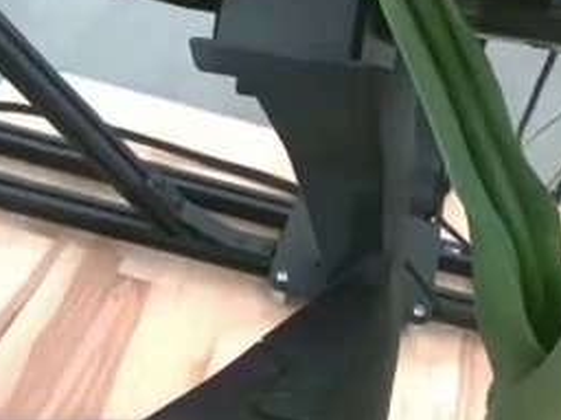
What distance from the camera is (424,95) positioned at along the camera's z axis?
0.103 meters

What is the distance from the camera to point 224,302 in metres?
0.551

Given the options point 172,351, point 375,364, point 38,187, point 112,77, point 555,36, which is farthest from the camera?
point 112,77

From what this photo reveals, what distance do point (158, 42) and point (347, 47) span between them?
7.410 ft

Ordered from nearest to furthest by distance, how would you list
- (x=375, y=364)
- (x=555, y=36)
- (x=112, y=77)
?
1. (x=375, y=364)
2. (x=555, y=36)
3. (x=112, y=77)

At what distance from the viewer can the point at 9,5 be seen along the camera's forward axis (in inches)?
90.62

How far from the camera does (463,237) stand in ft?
1.990

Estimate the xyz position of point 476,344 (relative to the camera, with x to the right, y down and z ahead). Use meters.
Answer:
(0.153, 0.106, 0.546)

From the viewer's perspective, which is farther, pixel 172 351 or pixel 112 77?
pixel 112 77

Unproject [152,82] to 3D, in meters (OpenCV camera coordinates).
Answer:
(-0.357, -0.370, 2.119)

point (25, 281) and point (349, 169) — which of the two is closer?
point (349, 169)

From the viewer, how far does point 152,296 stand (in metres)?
0.549

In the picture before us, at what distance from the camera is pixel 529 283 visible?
0.110 m

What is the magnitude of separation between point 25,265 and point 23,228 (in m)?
0.038

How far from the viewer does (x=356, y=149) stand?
111 millimetres

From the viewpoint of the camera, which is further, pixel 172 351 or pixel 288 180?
pixel 288 180

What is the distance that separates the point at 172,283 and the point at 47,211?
4.45 inches

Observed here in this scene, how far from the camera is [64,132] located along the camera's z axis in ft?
1.707

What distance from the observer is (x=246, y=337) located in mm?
533

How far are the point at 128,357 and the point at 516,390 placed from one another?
16.53 inches

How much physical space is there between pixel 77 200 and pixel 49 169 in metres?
0.047

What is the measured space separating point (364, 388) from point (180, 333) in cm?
46.2

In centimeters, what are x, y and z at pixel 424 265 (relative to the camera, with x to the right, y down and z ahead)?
(11.5, 4.5, 56.1)
